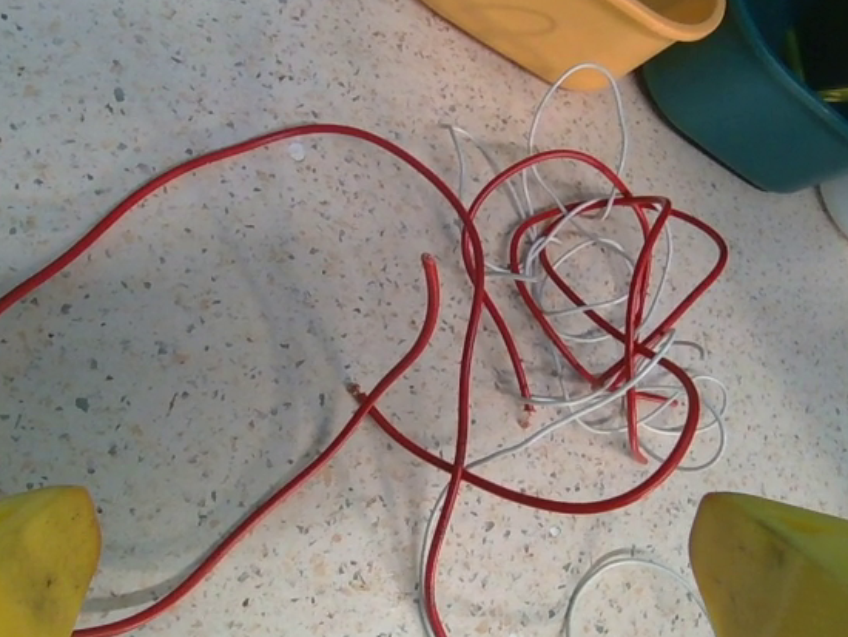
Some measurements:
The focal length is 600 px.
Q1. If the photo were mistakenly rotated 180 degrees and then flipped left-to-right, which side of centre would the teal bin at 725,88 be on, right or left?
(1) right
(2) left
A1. 1

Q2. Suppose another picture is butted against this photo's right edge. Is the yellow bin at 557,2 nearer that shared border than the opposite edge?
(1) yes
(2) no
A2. 1

